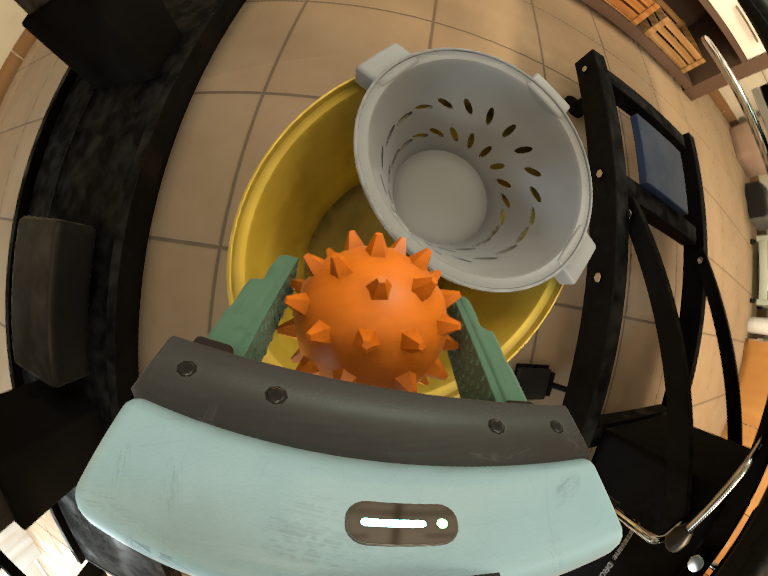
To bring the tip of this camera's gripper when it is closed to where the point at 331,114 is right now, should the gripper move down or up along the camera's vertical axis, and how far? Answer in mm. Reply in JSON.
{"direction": "up", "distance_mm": 158}

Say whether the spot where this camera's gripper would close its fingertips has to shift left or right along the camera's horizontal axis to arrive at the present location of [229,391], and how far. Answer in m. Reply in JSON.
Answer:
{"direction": "left", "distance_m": 0.025}

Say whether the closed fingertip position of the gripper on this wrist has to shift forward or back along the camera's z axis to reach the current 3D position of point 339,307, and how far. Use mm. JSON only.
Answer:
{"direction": "back", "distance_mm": 53}

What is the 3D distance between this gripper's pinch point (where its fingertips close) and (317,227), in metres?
0.347

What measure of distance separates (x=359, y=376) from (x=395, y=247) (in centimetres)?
5.8

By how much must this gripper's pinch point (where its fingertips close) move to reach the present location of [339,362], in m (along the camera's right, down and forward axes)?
(-0.010, 0.023, -0.053)

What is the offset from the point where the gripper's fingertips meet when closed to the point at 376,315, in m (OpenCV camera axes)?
(0.003, 0.007, -0.055)

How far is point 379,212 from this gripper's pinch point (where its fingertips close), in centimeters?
6.8

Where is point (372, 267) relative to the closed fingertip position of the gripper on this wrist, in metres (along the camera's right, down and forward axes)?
(0.002, -0.010, -0.047)

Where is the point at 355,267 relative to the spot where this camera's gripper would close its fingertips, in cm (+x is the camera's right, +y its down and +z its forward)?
(-0.4, -1.0, -4.7)

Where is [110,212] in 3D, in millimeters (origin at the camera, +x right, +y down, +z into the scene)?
(-523, -144, 389)

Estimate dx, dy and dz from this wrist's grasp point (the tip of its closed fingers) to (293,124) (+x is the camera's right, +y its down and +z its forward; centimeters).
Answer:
(-6.8, -13.6, 5.9)

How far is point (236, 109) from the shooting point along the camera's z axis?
0.444m

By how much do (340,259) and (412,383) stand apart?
5.0 cm

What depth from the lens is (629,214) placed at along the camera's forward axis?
391 mm

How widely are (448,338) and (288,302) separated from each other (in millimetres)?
69

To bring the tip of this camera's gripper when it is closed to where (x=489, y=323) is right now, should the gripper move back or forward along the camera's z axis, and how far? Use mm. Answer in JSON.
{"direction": "forward", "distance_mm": 146}

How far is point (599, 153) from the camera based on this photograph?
0.434 metres

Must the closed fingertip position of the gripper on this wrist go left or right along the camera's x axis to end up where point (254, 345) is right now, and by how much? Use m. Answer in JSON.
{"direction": "left", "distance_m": 0.035}

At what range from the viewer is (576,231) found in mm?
224
